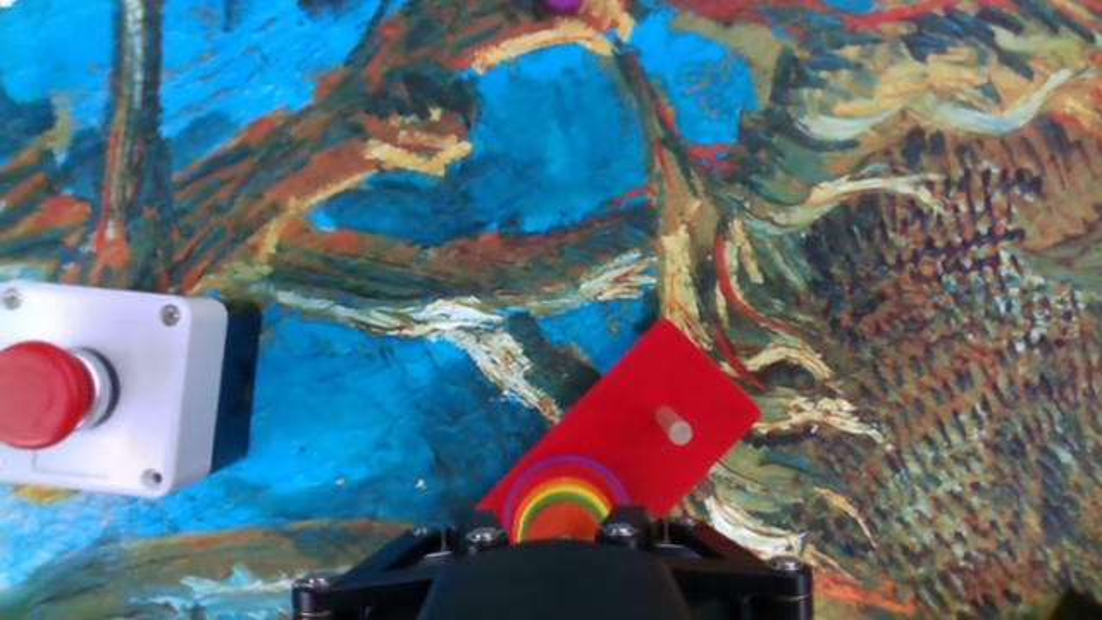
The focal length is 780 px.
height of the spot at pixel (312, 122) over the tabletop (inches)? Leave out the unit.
0.0
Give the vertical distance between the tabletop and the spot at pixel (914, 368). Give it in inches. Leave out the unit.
0.0
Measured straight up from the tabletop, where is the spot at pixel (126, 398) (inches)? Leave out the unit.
2.6
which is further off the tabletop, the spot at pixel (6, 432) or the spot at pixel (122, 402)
spot at pixel (6, 432)
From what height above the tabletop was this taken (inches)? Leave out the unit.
13.1
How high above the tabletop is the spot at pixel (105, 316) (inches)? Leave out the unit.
2.6
